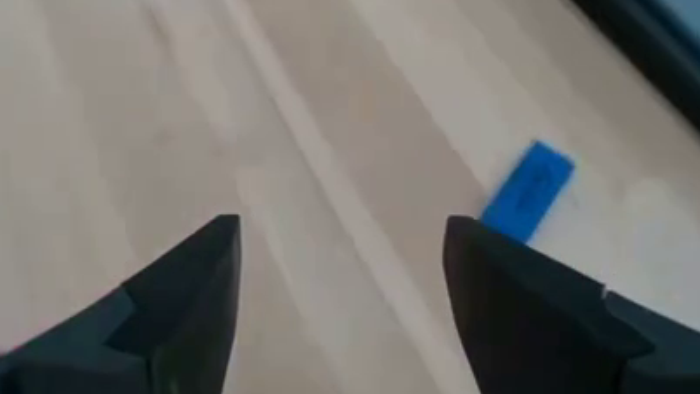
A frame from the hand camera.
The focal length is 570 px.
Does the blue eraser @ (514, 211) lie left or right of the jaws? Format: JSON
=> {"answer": "right"}
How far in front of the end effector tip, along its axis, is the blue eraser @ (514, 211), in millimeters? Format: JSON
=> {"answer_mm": 114}
